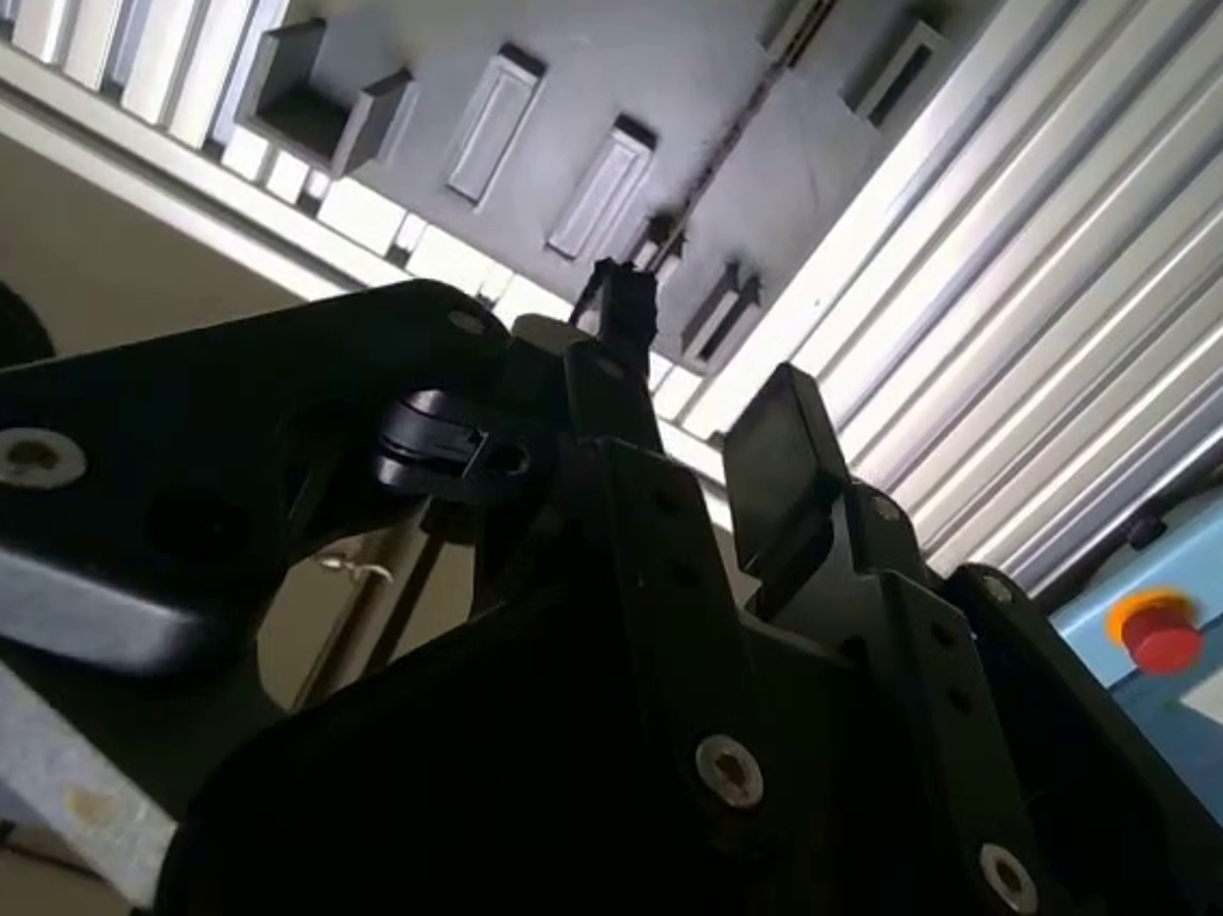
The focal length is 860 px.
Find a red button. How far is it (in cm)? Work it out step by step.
Location: (1163, 644)
Edges: (1148, 609), (1179, 671)
Apparent size = sqrt((1179 - 1148)^2 + (671 - 609)^2) = 69 px
True size ≈ 2.9 cm
Depth = focal length * true size / apparent size = 860 * 2.9 / 69 = 36.1 cm
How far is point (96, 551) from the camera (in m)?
0.06
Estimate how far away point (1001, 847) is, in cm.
6.7
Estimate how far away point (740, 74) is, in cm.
29.9
